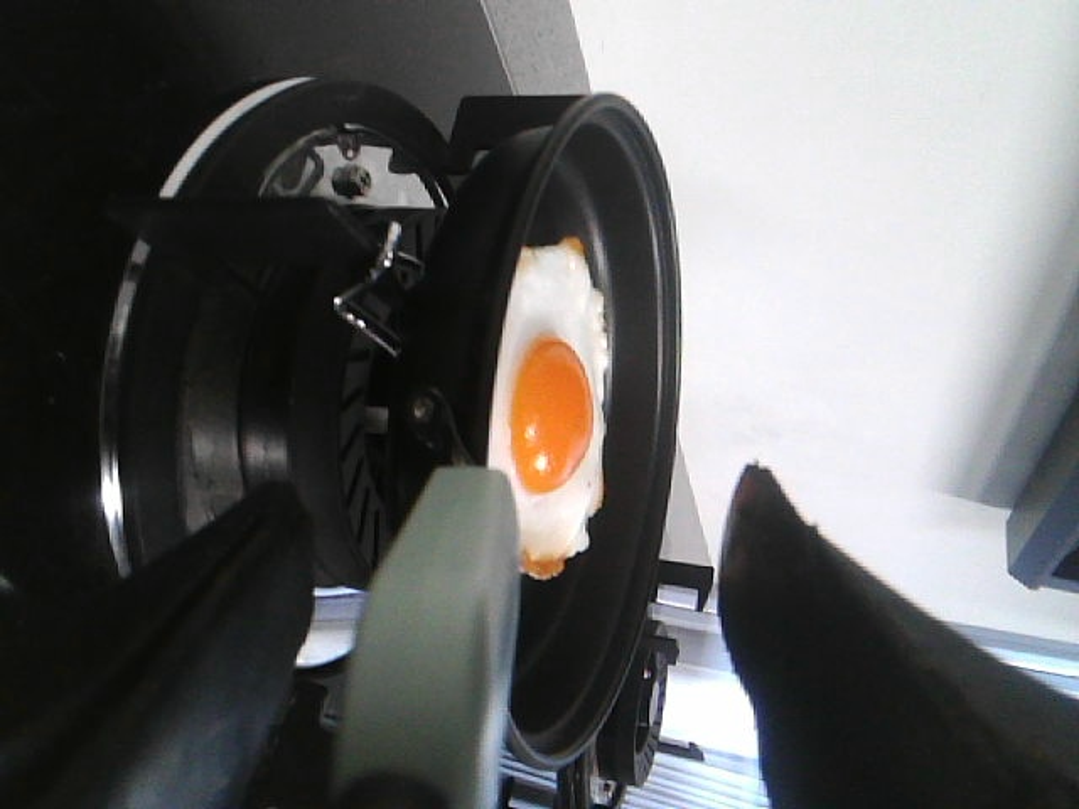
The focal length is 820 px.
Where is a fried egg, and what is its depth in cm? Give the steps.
Location: (545, 437)
Endpoints: (540, 578), (557, 245)
Apparent span = √((557 − 540)² + (578 − 245)²) = 333 px
Actual span ≈ 9.0 cm
Distance = focal length × actual span ÷ apparent span = 820 × 9.0 ÷ 333 = 22.2 cm
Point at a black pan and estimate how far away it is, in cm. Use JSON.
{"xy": [582, 177], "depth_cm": 23.9}
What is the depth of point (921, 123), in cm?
44.3
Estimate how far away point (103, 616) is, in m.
0.076
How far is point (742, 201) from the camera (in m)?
0.528
